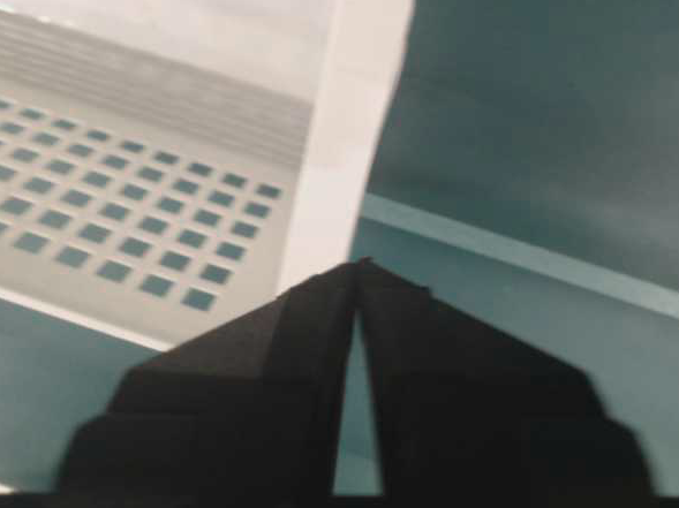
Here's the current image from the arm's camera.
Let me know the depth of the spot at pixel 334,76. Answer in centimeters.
Around 18.7 cm
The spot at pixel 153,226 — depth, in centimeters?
Around 28.5 cm
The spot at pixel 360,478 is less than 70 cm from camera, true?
Yes
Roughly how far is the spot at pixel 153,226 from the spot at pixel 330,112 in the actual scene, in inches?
Around 4.7 in
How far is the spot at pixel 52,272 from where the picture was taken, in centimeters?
Around 25.2 cm
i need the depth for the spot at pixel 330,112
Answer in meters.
Around 0.192 m
